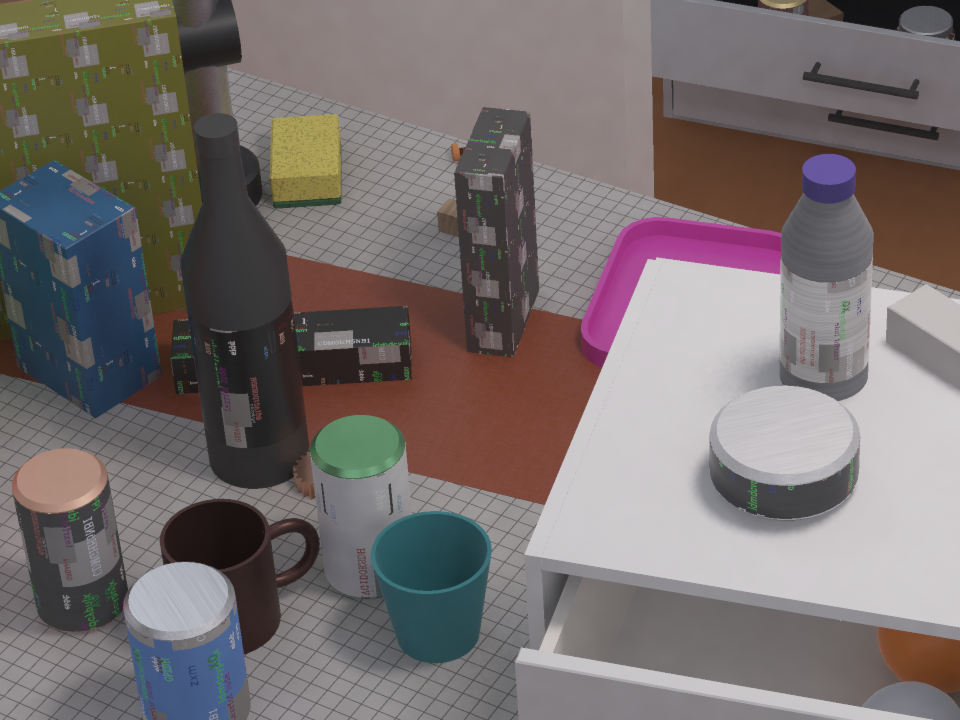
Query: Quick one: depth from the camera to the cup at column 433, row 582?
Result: 6.8 feet
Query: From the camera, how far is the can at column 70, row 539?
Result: 6.6 feet
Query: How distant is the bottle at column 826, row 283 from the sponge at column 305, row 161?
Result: 2.8 feet
